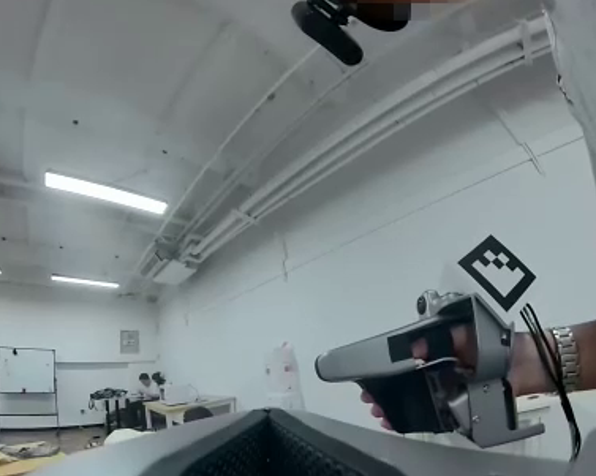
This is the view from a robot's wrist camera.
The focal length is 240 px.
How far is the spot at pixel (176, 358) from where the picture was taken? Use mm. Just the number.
4095
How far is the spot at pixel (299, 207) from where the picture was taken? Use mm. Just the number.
2941
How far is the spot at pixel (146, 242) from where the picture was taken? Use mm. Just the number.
3795
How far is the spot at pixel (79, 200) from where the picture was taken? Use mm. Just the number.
2591
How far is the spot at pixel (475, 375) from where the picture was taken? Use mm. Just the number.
138
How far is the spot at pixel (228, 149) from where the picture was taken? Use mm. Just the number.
2894
